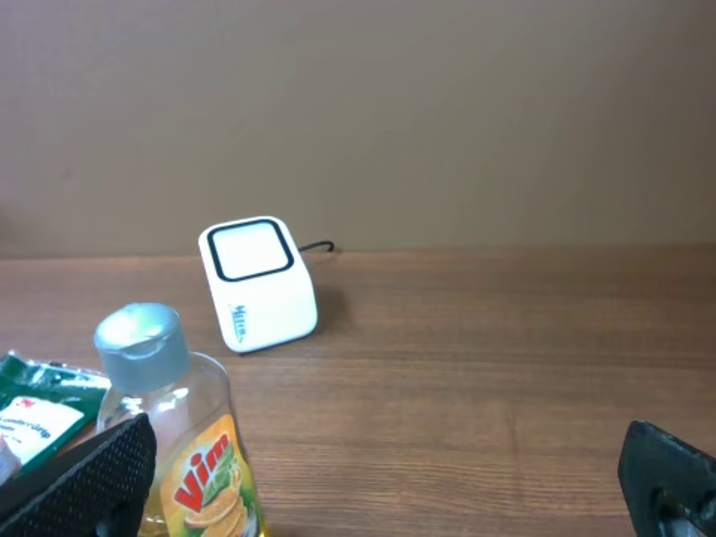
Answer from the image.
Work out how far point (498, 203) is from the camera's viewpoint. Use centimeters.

roughly 58.9cm

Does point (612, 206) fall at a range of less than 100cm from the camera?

yes

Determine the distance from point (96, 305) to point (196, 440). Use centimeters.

roughly 42.9cm

